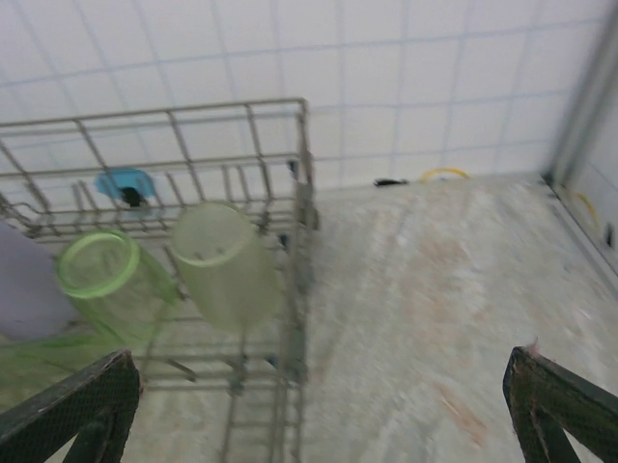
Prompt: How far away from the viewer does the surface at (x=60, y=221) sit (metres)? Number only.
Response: 0.544

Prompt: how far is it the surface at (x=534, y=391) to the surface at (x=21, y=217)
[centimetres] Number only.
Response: 66.2

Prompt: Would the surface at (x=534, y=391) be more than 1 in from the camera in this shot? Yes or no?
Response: Yes

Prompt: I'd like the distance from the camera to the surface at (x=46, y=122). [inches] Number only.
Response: 19.0

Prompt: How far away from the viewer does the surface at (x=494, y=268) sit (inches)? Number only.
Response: 16.5

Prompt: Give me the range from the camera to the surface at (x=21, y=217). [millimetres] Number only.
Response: 543

